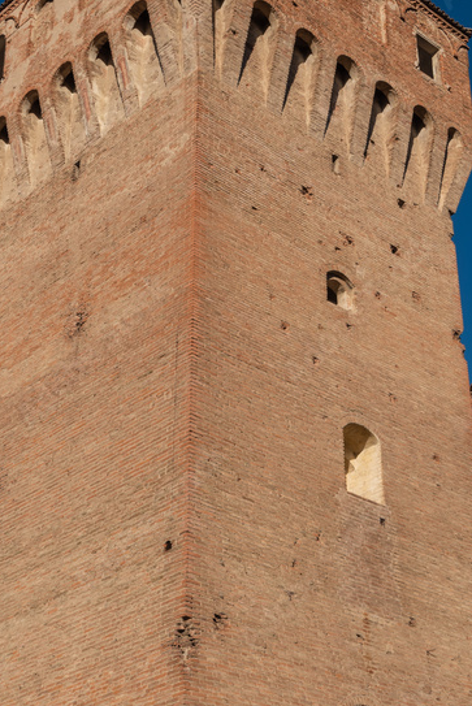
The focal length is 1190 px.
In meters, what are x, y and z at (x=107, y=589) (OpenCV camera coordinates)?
(-1.33, 2.45, 12.32)

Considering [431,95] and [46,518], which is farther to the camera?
[431,95]

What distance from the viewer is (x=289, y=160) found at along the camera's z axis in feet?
49.9

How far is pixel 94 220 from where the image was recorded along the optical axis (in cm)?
1532

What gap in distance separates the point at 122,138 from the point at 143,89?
0.68m

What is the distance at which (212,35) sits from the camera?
1490 centimetres

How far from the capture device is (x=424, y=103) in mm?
17752

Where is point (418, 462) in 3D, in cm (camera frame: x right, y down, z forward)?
(227, 136, 1495)

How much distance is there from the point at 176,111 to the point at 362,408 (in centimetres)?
427

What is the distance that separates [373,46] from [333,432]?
6.45m

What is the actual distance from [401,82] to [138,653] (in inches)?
381

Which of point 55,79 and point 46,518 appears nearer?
point 46,518

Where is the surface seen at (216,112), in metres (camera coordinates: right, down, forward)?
(-0.24, -2.91, 14.47)

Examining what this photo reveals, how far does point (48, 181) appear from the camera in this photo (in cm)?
1665

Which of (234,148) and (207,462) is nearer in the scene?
(207,462)

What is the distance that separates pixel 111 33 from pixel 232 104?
2.37m

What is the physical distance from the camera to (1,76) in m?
18.4

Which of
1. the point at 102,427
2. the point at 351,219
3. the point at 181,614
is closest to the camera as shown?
the point at 181,614

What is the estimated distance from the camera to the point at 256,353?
13455mm

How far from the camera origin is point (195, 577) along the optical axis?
11.4 metres

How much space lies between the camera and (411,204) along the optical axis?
17116mm

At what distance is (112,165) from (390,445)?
5.03 m

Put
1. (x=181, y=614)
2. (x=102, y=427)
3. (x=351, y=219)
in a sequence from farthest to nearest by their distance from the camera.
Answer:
1. (x=351, y=219)
2. (x=102, y=427)
3. (x=181, y=614)
